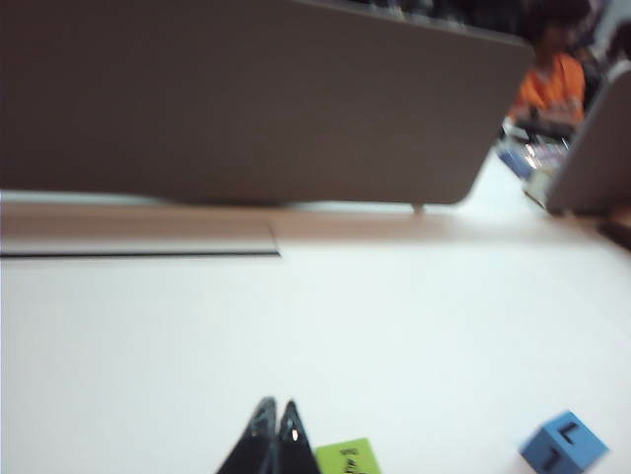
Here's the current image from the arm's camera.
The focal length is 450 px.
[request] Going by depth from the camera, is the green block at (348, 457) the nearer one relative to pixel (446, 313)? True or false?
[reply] True.
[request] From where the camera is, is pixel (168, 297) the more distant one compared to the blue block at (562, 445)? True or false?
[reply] True.
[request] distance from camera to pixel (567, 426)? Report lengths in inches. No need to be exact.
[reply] 18 inches.
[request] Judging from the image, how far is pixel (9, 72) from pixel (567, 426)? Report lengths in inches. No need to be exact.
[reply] 29 inches.
